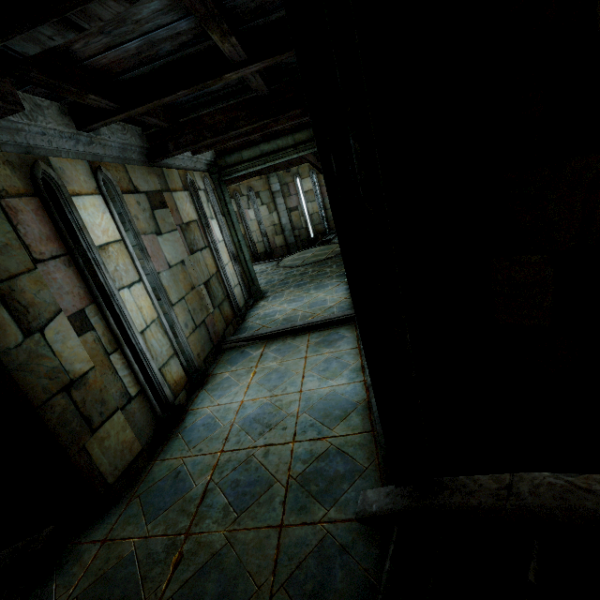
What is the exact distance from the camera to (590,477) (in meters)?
1.55

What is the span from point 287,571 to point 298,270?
9.68 metres

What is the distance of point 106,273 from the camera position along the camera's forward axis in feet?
12.7

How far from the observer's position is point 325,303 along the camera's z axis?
7480mm

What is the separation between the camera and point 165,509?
3.17 metres

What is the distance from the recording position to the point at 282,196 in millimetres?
16766

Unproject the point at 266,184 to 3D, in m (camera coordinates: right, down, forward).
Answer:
(-1.82, -6.33, 16.41)

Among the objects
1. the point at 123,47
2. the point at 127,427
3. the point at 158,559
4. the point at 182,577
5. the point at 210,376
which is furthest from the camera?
the point at 210,376

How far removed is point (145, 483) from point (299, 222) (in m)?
15.4

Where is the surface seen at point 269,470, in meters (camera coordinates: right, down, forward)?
(-0.33, 1.86, 3.28)

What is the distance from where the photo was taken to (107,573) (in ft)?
8.90

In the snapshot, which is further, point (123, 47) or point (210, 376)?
point (210, 376)

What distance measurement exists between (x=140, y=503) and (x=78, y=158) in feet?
14.0

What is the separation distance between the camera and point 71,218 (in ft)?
11.8

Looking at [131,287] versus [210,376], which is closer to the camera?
[131,287]

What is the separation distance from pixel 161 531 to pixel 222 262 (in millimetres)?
5647

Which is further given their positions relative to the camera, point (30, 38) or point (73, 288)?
point (73, 288)

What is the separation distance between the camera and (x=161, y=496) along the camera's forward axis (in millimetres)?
3344

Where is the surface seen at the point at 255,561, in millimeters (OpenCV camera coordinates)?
(-367, 2154, 2475)

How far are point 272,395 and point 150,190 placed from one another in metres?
4.10

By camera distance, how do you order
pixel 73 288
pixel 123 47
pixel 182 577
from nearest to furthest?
1. pixel 182 577
2. pixel 123 47
3. pixel 73 288

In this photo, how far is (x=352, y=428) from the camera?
3.50 metres

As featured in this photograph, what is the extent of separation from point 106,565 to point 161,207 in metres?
5.04
